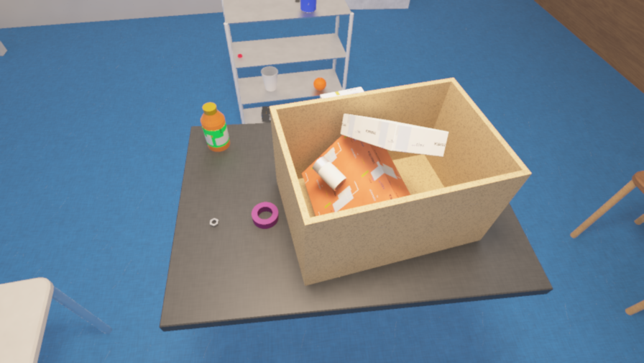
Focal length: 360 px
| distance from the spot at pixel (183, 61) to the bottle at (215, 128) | 200.1 cm. |
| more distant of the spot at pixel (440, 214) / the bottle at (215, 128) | The bottle at (215, 128). |
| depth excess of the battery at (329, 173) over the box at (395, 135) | 13.9 cm. |
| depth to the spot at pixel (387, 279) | 70.4 cm. |
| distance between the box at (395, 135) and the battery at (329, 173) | 17.6 cm. |
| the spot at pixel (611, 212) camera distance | 189.2 cm. |
